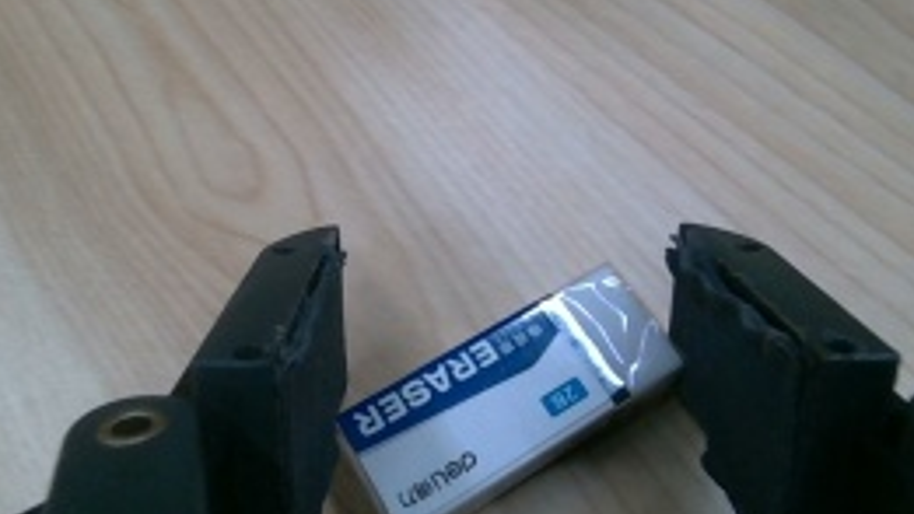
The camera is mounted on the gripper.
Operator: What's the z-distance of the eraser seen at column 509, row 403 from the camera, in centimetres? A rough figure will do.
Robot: 8 cm
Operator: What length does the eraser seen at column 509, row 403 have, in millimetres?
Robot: 38 mm
